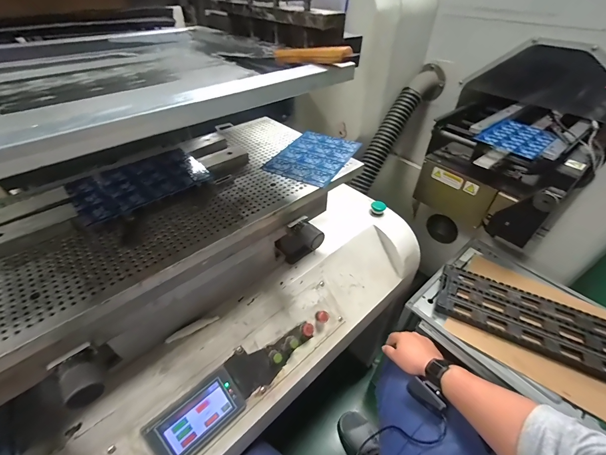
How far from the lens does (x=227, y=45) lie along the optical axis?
48.7 cm

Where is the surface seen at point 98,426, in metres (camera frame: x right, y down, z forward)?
(-0.285, 0.276, 0.389)

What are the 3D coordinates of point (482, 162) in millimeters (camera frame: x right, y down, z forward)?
(472, -172, 738)

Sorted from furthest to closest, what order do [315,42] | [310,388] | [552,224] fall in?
[310,388] → [552,224] → [315,42]

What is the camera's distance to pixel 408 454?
0.498m

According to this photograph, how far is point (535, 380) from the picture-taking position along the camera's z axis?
621mm

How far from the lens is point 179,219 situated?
1.376 feet

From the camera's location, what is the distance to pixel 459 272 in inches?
31.80

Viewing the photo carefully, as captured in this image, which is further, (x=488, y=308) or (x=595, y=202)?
(x=595, y=202)

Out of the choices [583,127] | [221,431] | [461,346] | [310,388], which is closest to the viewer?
[221,431]

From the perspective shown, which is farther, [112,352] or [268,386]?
[268,386]

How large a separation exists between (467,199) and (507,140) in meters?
0.241

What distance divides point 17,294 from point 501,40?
1.214 m

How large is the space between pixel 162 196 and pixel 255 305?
258 mm

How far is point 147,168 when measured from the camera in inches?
19.12

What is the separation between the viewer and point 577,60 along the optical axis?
89.0 cm

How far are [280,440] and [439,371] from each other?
0.711 m

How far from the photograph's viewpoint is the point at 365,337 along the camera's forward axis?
3.751ft

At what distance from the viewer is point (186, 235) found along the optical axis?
0.396 m

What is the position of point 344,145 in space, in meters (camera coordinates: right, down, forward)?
(0.088, -0.176, 0.601)

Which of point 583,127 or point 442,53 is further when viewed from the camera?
point 442,53

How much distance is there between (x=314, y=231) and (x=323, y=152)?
0.643 feet

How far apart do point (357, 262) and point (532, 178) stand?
1.975ft
